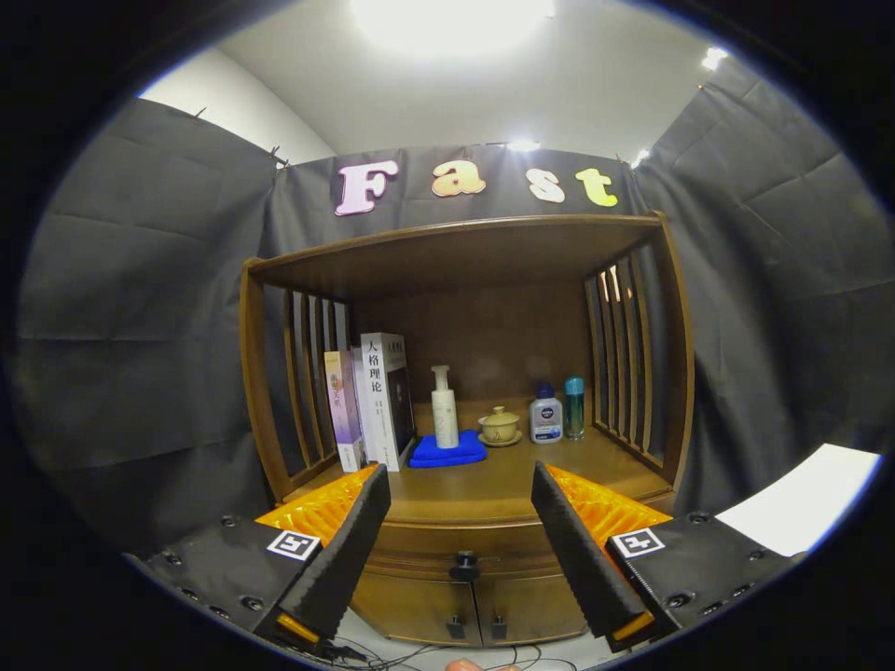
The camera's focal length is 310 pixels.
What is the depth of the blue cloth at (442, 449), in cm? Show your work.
True span ≈ 12.4 cm
Edges: (412, 454), (483, 444)
Span in the image = sqrt((483 - 412)^2 + (454 - 444)^2) = 72 px
Distance from the camera = focal length * true span / span in the image = 310 * 12.4 / 72 = 53.4 cm
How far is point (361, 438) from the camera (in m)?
0.49
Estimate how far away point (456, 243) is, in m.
0.35
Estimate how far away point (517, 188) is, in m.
1.18
